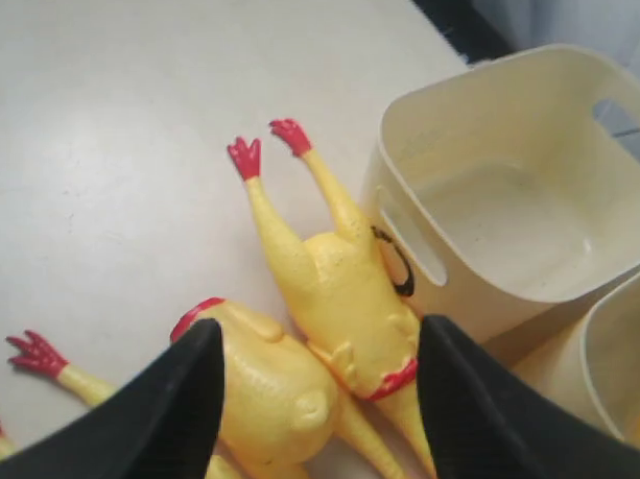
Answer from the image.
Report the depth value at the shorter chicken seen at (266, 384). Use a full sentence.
The picture puts the shorter chicken seen at (266, 384) at a depth of 31.9 cm.
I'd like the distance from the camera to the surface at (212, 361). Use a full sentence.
The surface at (212, 361) sits 10.6 cm from the camera.
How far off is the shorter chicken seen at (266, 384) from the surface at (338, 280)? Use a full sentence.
Measured in 3D, the distance from the surface at (338, 280) to the shorter chicken seen at (266, 384) is 8.7 cm.
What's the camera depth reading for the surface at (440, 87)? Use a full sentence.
The surface at (440, 87) is at a depth of 38.4 cm.
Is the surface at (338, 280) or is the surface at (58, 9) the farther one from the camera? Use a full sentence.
Between the surface at (58, 9) and the surface at (338, 280), the one that lies farther from the camera is the surface at (58, 9).
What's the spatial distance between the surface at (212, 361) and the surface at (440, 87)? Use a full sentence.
The actual distance between the surface at (212, 361) and the surface at (440, 87) is close to 33.1 cm.
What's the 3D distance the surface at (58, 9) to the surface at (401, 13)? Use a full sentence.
Measured in 3D, the distance from the surface at (58, 9) to the surface at (401, 13) is 40.0 cm.
